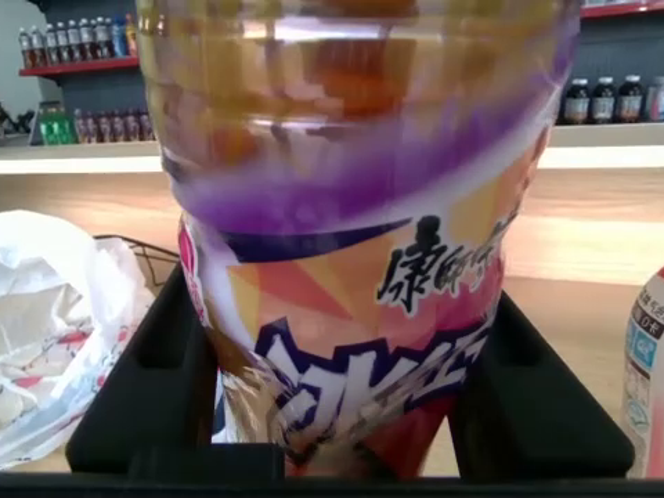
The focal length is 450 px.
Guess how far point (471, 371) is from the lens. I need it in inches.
3.3 inches
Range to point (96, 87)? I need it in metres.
1.923 metres
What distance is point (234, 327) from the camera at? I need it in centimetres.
7.3 centimetres
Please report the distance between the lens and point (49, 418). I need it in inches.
13.5 inches
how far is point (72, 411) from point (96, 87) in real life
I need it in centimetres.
198.8 centimetres
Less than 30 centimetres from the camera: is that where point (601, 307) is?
No
